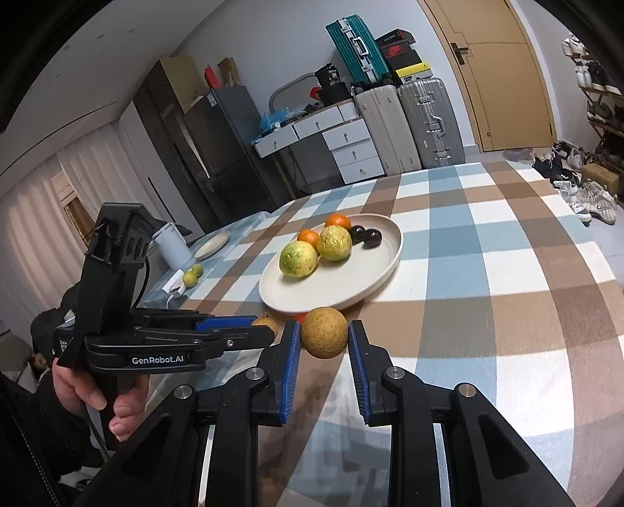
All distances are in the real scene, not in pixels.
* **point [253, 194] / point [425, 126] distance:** 165 cm
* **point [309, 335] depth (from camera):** 12 cm
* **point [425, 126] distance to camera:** 133 cm
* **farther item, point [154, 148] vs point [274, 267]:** Point [154, 148]
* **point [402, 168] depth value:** 163 cm
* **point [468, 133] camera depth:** 162 cm
